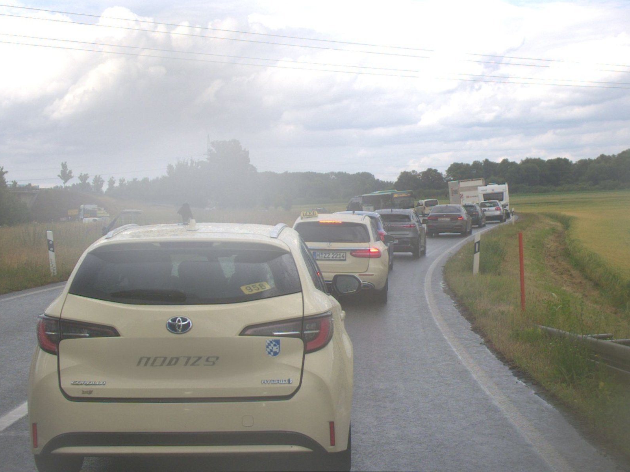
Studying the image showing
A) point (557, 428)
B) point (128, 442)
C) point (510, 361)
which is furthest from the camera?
point (510, 361)

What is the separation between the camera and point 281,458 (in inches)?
261

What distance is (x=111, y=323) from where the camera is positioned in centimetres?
658

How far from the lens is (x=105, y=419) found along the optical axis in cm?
649

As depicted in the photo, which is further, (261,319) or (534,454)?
(534,454)

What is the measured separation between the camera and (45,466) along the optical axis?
671 centimetres

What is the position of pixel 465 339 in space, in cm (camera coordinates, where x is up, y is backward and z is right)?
(-123, -1621, 181)

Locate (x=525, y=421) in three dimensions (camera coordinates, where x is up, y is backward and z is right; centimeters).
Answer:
(-136, -993, 155)

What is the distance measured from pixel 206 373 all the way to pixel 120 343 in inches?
17.4

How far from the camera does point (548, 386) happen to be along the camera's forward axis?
11.6 metres

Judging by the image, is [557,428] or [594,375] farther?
[594,375]

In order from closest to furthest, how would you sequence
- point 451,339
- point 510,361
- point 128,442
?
point 128,442
point 510,361
point 451,339

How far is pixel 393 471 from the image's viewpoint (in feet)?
26.0

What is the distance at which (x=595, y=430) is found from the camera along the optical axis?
30.4 ft

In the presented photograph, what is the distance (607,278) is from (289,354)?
3487cm

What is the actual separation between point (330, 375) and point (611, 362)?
543 centimetres

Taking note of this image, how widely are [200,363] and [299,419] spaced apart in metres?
0.56

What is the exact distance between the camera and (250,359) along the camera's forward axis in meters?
6.53

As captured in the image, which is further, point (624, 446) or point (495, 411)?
point (495, 411)

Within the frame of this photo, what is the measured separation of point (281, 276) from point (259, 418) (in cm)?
70

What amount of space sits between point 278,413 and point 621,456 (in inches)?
111

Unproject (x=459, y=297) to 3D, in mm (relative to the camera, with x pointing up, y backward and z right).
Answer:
(-1076, -23653, 2531)

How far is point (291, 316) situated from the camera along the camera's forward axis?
21.9 feet
